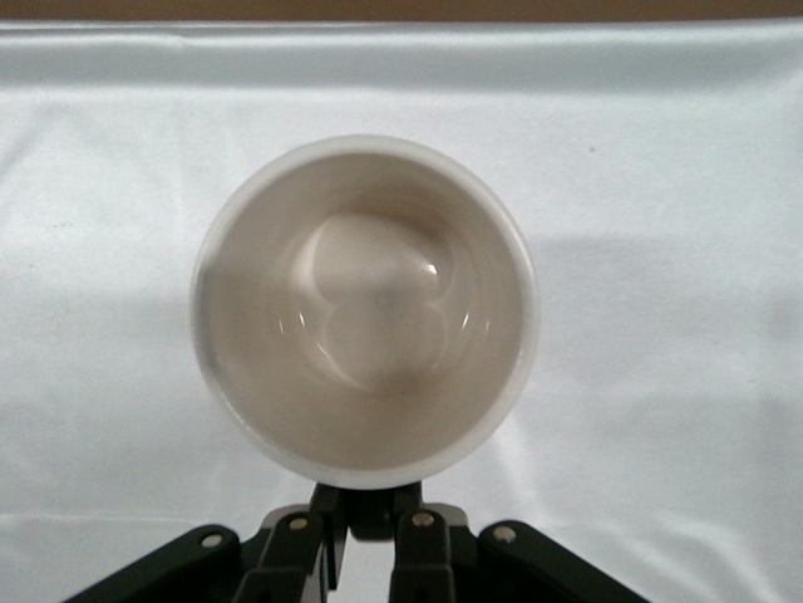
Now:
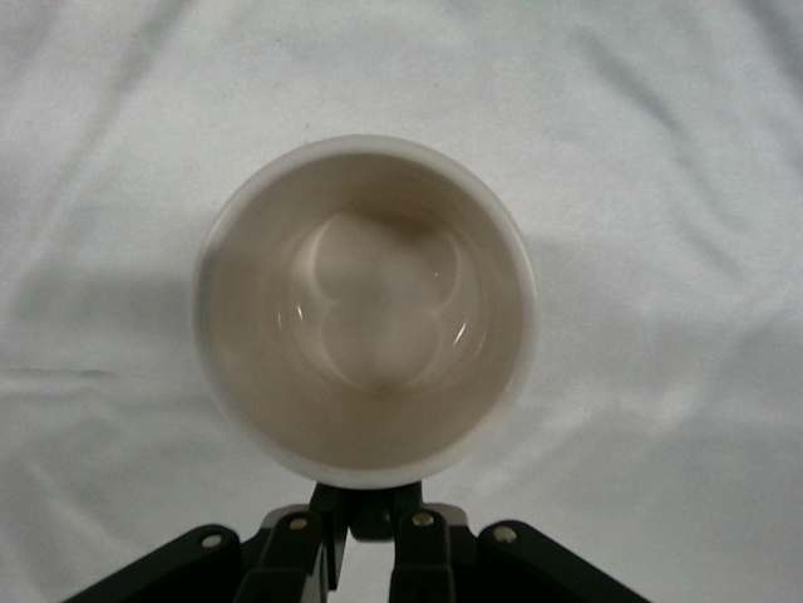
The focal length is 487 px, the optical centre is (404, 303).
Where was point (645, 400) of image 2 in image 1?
hidden
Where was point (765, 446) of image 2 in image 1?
hidden
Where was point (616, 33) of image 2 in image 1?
hidden
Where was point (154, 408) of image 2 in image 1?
out of view
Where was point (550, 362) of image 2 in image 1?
[244, 482]
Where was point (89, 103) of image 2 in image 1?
out of view
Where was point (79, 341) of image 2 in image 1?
out of view
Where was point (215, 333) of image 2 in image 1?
moved
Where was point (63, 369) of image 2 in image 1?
out of view
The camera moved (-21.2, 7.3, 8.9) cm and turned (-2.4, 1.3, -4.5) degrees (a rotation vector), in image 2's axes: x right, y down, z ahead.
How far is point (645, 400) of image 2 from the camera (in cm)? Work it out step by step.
Match in image 1: hidden, so can't triangulate
Estimated depth: about 26.2 cm
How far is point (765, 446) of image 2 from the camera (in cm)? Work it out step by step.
Match in image 1: hidden, so can't triangulate
Estimated depth: about 26.1 cm
